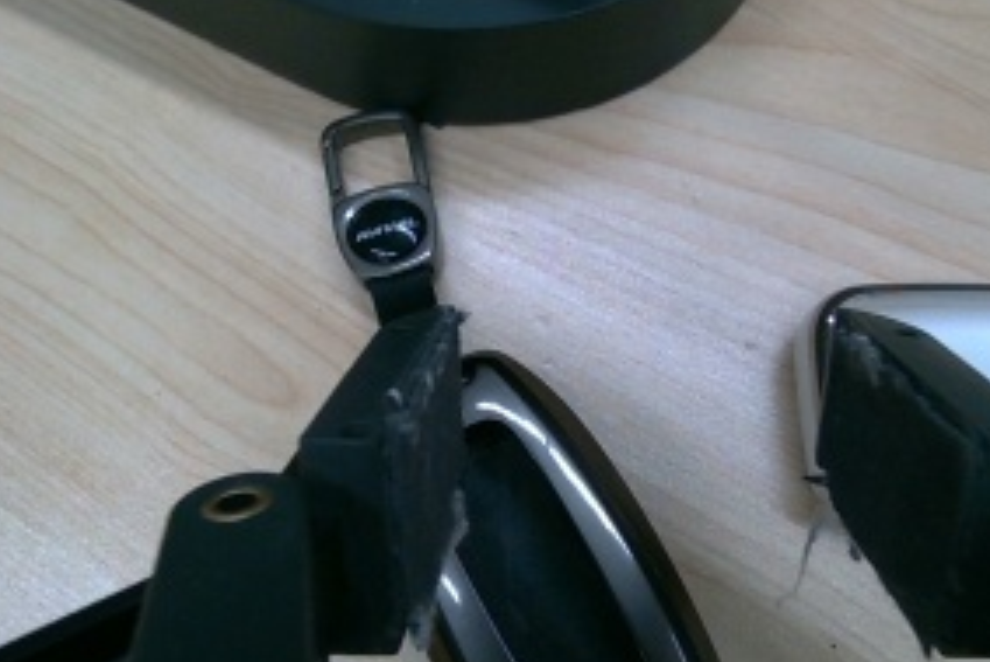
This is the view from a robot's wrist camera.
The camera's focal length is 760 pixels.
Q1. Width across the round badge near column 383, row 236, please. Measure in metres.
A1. 0.015 metres

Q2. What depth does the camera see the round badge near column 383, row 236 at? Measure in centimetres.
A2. 15.0 centimetres

